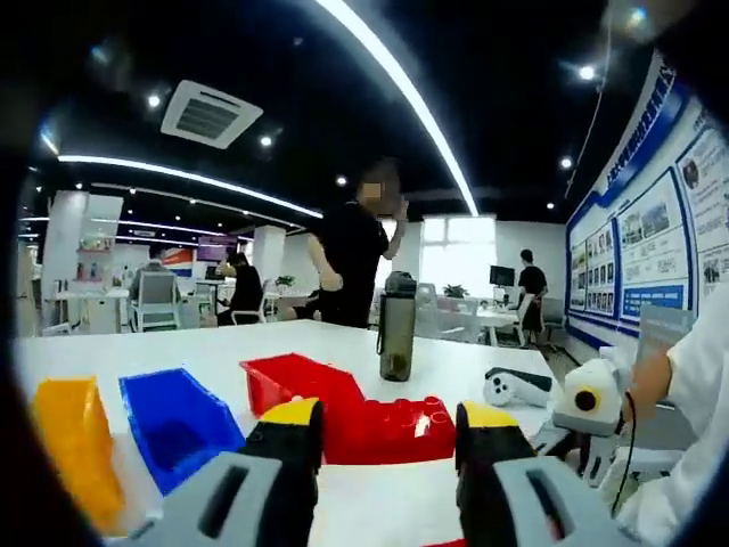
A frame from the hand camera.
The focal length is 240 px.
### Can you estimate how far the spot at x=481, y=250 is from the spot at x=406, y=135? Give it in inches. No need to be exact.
approximately 120 in

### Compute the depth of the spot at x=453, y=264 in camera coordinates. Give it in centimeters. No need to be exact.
approximately 491 cm

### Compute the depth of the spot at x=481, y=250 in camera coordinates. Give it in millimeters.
approximately 4704 mm

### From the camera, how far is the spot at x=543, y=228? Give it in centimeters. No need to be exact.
approximately 418 cm

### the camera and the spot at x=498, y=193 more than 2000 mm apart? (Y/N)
Y

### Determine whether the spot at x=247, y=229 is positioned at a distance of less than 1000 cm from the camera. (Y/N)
Y

